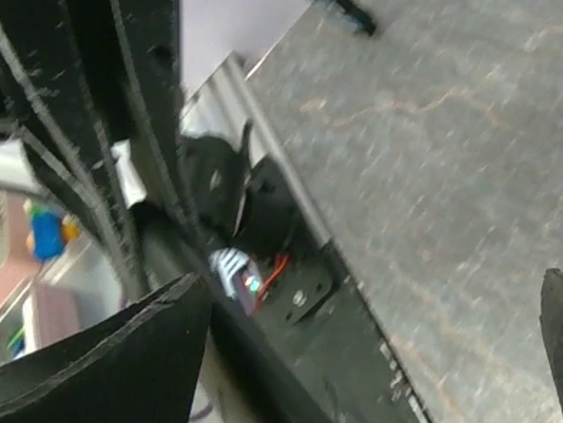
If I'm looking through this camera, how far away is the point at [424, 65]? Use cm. 57.5 centimeters or so.
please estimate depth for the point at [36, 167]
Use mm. The camera is 239 millimeters from the point at [36, 167].
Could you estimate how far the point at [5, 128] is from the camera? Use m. It's 0.237 meters away.
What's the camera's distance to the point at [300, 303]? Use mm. Approximately 565 millimeters.
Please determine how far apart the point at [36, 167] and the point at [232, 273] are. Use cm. roughly 40.9 centimeters
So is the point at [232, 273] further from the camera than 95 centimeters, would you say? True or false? false
